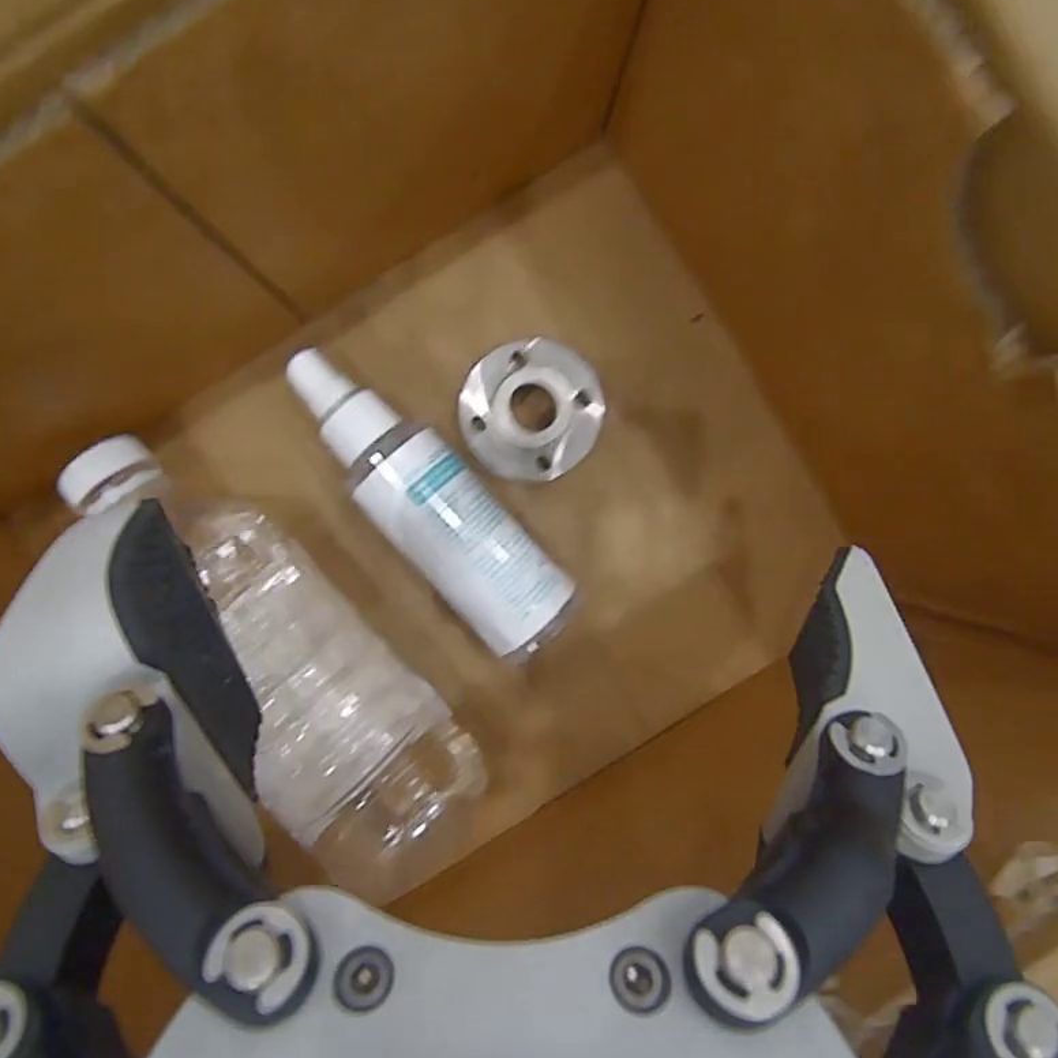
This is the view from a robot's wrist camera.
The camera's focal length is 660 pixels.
- narrower than 3cm, the round metal flange near <531, 406>?
- No.
- Kindly provide the distance between the round metal flange near <531, 406> and the cardboard box near <895, 261>. Answer in centimeters.
- Approximately 14.1cm.
